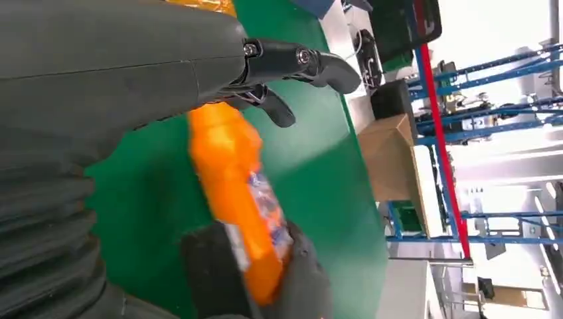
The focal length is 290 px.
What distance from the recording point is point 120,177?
231 millimetres

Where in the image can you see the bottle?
(232, 173)

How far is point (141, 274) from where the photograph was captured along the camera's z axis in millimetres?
233

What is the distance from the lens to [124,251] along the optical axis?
0.734 ft

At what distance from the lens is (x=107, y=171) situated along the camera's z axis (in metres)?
0.222

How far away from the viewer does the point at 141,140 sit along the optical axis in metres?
0.251

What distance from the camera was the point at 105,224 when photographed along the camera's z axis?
0.215 metres

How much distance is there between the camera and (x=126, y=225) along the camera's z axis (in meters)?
0.228

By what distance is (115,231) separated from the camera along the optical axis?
0.723ft
